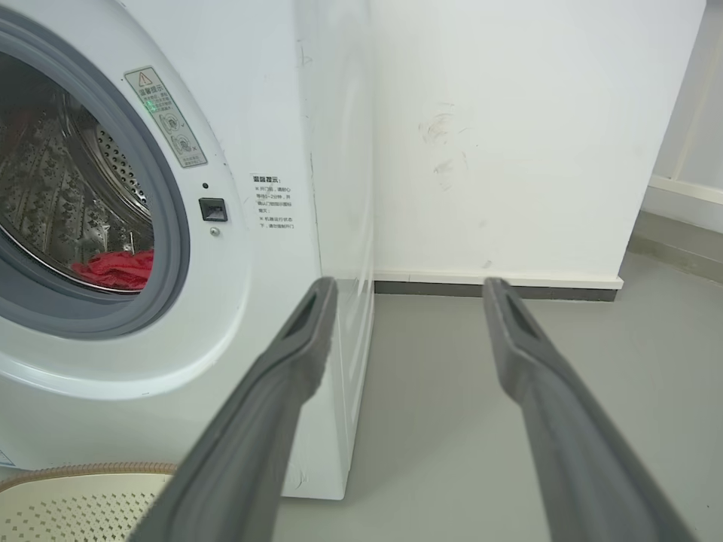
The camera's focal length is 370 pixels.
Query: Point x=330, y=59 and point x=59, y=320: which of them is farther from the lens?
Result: Point x=59, y=320.
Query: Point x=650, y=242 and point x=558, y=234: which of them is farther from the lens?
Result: Point x=650, y=242.
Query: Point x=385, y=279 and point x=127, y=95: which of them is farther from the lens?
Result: Point x=385, y=279.
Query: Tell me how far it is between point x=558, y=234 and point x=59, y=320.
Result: Approximately 99.1 cm.
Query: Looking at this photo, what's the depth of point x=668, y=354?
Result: Approximately 81.1 cm.
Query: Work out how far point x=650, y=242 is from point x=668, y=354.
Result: Approximately 57.1 cm.
